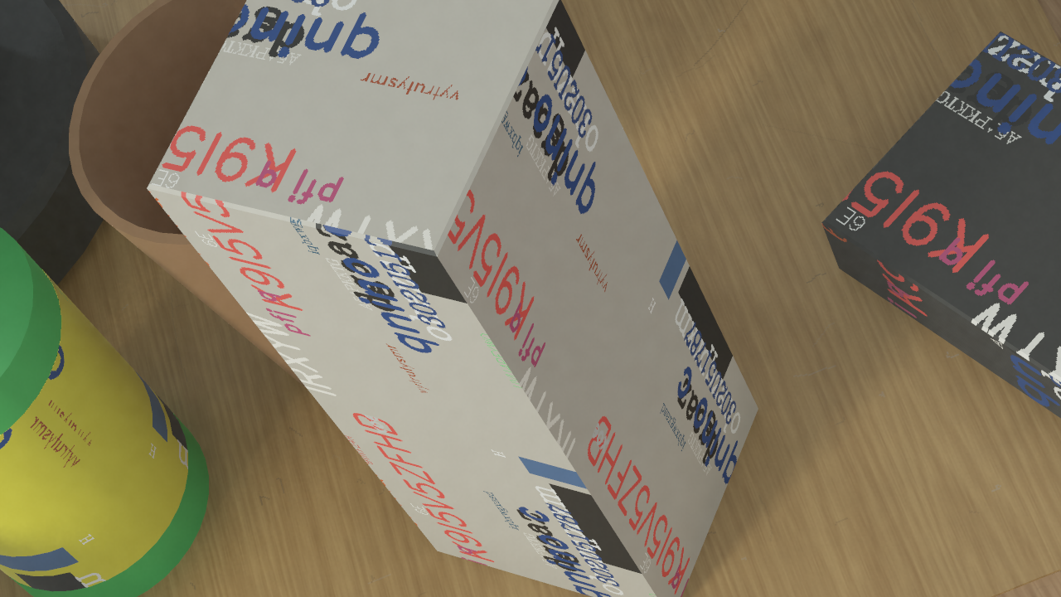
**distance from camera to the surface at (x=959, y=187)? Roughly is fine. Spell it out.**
Sixty-seven centimetres

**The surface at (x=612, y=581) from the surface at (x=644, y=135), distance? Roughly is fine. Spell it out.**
Fifteen centimetres

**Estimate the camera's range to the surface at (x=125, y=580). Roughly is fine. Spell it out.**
Seventy centimetres

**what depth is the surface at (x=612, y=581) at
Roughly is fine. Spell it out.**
Sixty-five centimetres

